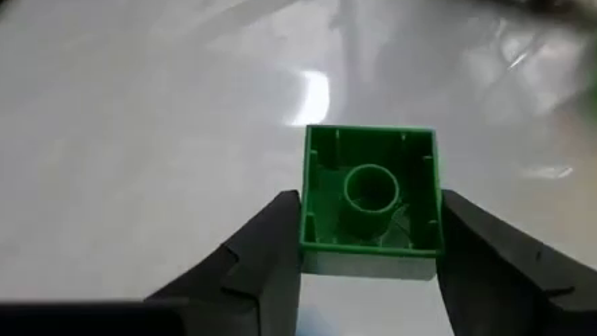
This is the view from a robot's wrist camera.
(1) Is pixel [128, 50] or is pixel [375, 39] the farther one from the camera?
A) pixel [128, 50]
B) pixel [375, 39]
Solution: B)
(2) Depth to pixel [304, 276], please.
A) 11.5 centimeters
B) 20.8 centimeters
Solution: B)
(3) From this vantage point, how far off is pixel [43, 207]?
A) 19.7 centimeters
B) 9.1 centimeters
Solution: A)
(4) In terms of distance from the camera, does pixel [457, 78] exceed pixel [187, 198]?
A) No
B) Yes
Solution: B)
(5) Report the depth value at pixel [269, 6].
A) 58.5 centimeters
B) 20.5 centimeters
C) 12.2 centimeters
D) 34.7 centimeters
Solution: D)
